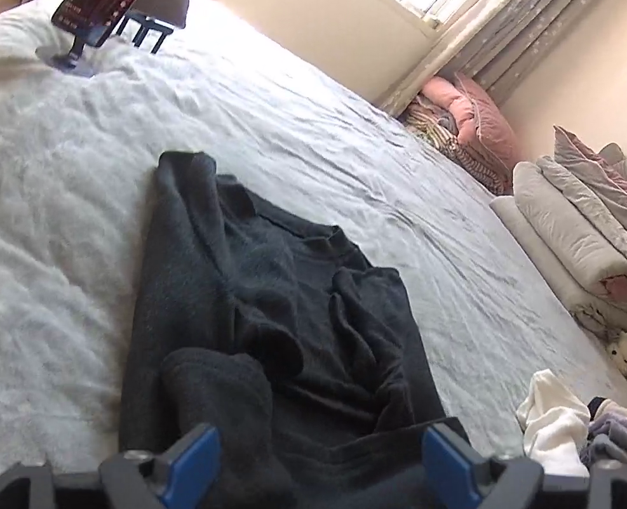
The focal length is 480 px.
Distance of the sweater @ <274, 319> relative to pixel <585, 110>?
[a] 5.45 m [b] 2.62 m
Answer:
[b]
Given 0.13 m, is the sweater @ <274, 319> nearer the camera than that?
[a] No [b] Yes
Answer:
[a]
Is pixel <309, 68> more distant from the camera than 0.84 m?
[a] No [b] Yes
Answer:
[b]
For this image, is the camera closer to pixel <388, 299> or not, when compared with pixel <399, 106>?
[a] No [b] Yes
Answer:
[b]
